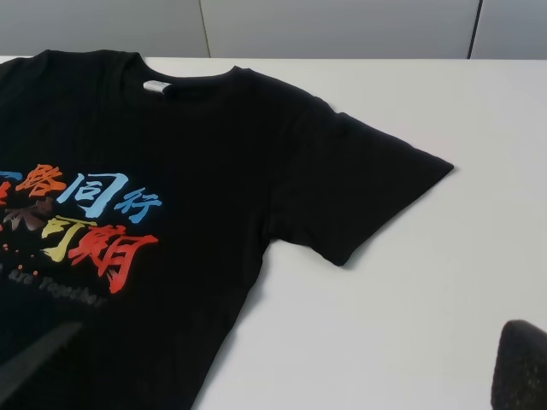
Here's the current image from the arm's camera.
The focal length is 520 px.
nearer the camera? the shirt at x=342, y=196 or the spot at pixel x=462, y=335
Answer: spot at pixel x=462, y=335
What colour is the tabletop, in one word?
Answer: White
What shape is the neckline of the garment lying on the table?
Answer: Round crew neck
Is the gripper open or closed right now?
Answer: Wide open
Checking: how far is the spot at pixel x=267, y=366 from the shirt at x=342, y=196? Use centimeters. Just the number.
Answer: 17.5
